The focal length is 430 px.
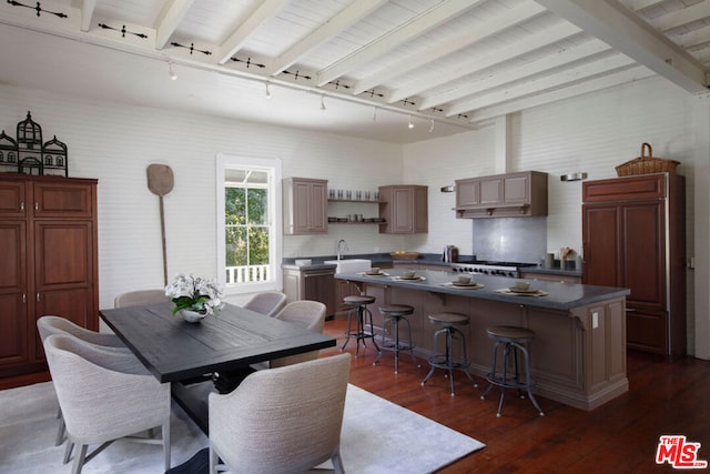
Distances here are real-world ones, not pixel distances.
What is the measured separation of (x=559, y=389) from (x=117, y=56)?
16.8 feet

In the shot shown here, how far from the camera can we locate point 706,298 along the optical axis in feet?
16.3

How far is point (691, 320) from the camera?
5.15 metres

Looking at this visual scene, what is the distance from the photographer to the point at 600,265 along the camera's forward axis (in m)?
5.40

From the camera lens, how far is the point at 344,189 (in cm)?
809

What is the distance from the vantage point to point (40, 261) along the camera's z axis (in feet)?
15.4

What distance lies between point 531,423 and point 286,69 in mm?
4227

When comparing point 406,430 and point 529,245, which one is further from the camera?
point 529,245

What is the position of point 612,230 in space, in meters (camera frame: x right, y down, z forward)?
(3.14, -0.08, 5.29)

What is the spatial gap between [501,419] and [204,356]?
2.35 metres

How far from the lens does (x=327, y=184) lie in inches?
305

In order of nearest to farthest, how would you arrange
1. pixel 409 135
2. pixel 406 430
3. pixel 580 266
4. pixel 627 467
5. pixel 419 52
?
pixel 627 467
pixel 406 430
pixel 419 52
pixel 580 266
pixel 409 135

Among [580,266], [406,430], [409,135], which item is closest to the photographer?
[406,430]

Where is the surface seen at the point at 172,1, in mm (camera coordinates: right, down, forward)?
(-1475, -1900, 3512)

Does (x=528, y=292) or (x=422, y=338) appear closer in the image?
(x=528, y=292)

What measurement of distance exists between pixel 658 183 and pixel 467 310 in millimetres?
2688

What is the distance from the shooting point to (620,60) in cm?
471

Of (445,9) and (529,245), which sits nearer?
(445,9)

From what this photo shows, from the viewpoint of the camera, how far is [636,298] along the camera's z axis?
5.12 metres

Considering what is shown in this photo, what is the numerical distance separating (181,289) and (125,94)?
11.2 feet

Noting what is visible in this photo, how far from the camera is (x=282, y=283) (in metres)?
7.31

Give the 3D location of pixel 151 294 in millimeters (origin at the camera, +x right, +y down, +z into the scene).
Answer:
(-2186, 620, 4668)

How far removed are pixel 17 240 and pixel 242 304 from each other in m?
3.10
